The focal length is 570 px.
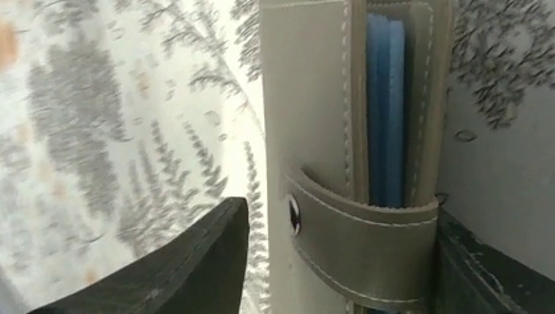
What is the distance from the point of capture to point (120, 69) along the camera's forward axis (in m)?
0.283

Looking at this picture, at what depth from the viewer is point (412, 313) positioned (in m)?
0.123

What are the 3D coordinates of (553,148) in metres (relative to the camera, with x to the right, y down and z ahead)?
(0.059, -0.002, 0.118)

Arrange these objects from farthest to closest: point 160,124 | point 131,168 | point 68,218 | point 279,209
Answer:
point 68,218, point 131,168, point 160,124, point 279,209

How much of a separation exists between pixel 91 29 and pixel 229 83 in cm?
12.6

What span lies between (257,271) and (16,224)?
1.138 ft

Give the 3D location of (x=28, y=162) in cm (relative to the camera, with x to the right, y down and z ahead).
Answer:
(-18.1, 0.4, 43.6)

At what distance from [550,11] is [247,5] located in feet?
0.351

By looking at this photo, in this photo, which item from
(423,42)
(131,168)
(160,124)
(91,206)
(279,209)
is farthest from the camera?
(91,206)

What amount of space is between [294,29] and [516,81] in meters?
0.053

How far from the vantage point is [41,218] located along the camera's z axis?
431mm

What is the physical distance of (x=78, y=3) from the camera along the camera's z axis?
0.311 m

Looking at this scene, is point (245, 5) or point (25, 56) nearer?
point (245, 5)

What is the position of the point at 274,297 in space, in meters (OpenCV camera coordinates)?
(-0.001, 0.044, 0.179)

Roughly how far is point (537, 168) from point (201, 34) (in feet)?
0.460

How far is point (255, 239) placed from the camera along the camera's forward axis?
0.214 metres

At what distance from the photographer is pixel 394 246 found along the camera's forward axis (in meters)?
0.114

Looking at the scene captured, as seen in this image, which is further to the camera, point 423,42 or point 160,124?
point 160,124

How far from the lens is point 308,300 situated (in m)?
0.149

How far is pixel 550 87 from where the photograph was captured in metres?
0.116

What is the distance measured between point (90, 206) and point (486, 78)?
0.899ft

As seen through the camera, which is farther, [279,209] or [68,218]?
[68,218]

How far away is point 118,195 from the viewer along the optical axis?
0.311 m
